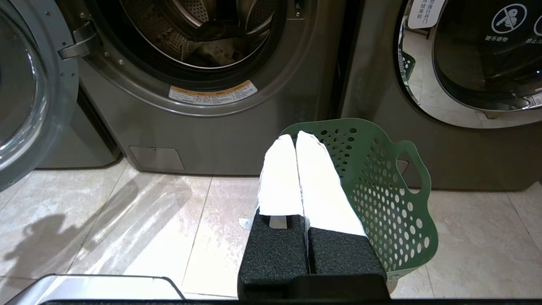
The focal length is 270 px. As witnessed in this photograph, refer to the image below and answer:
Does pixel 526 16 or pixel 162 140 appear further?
pixel 162 140

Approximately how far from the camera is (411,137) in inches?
30.17

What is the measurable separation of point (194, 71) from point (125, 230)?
54.0 cm

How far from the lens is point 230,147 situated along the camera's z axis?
0.869 meters

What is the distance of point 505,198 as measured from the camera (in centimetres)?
92.5

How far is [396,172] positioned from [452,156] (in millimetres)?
311

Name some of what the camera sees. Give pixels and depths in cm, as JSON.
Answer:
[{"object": "laundry basket", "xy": [380, 186], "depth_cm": 70.9}, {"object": "clothes", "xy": [216, 49], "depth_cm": 80.4}]

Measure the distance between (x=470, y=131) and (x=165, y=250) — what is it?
3.037 feet

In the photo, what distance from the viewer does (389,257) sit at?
677 mm

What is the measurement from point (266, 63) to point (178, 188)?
0.544m

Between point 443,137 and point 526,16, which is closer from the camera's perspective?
point 526,16

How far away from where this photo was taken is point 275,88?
0.717 m

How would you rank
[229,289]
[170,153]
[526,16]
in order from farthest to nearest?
[170,153] → [229,289] → [526,16]

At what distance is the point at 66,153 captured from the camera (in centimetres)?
94.3

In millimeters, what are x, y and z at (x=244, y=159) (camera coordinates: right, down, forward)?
(-95, 19, 908)

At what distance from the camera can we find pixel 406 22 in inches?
21.19

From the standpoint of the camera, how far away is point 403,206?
61.2 cm

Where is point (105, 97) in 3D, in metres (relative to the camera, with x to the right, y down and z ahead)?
(-0.462, -0.153, 0.748)
